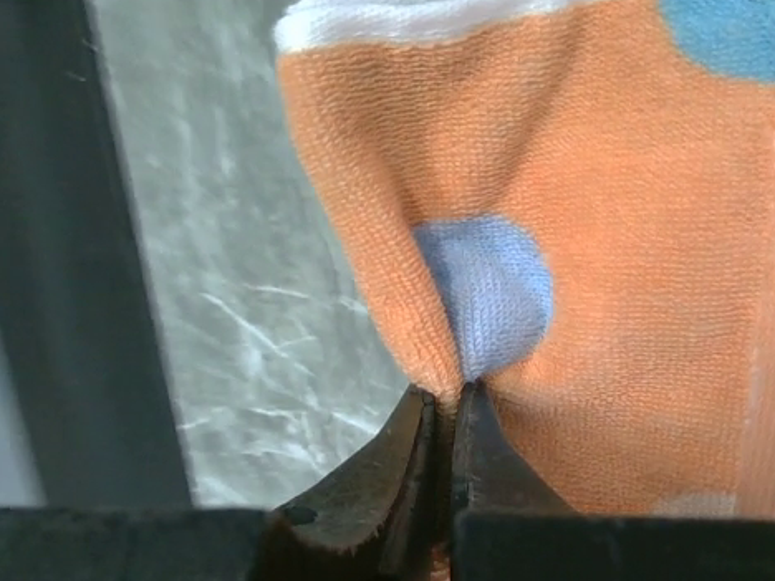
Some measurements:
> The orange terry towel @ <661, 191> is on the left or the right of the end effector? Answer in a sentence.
Pretty sure it's right.
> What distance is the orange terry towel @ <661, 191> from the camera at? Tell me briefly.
Close to 12.3 centimetres.
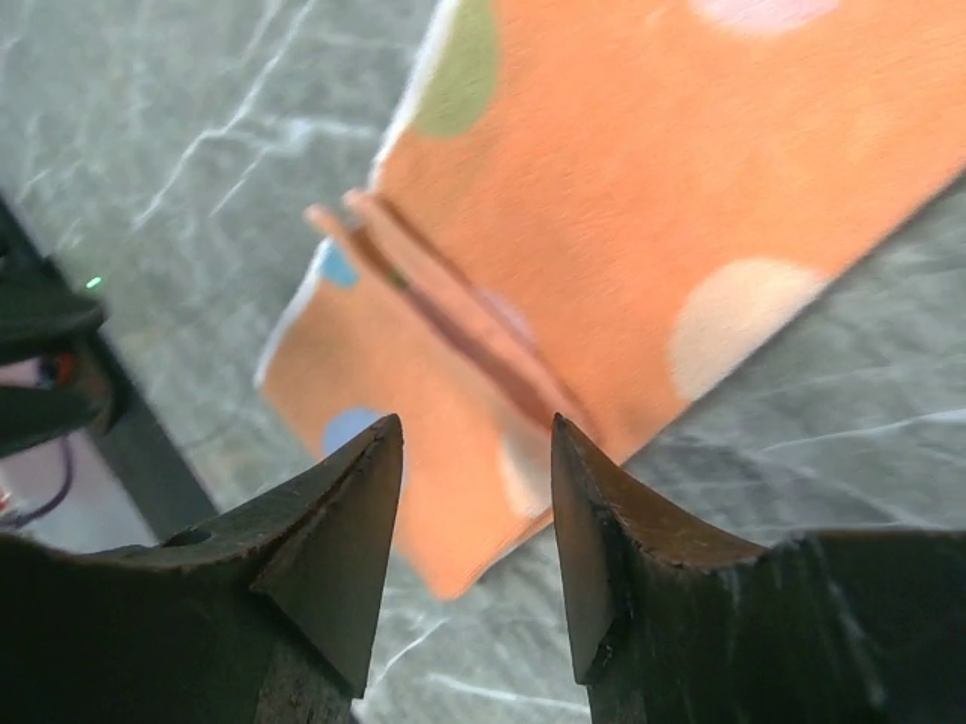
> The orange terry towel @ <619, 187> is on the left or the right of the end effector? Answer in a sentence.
Pretty sure it's right.
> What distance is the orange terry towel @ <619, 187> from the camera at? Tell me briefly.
Close to 15.3 centimetres.
